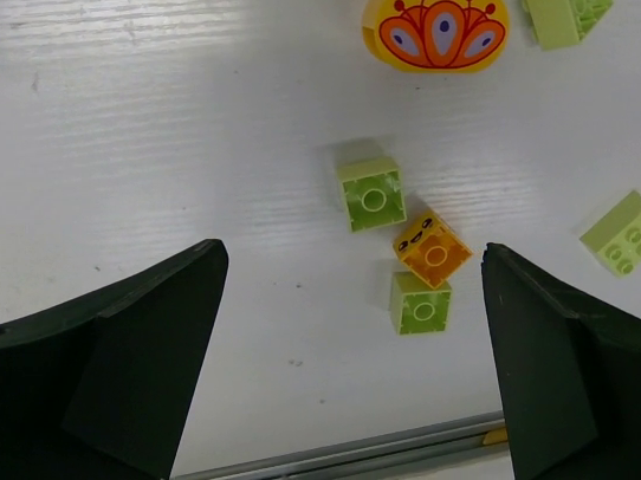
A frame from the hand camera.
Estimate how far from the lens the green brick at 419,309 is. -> About 27.8 centimeters
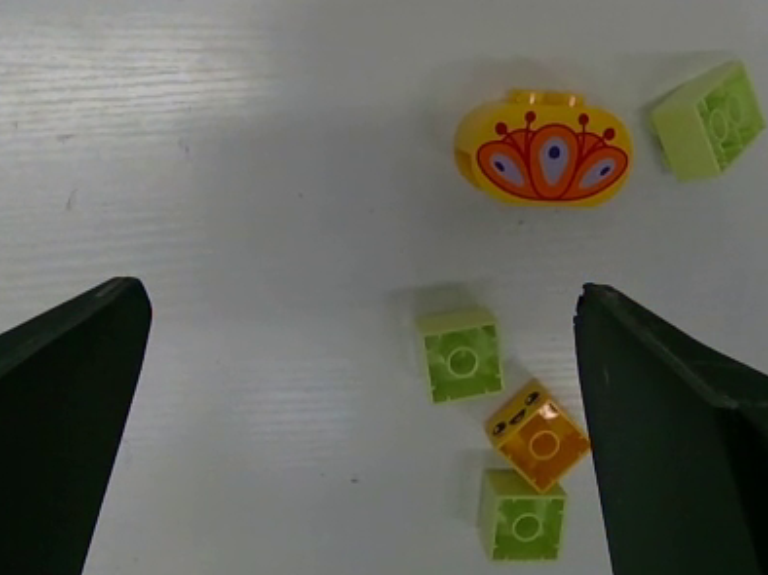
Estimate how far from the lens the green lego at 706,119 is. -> About 29.4 centimeters
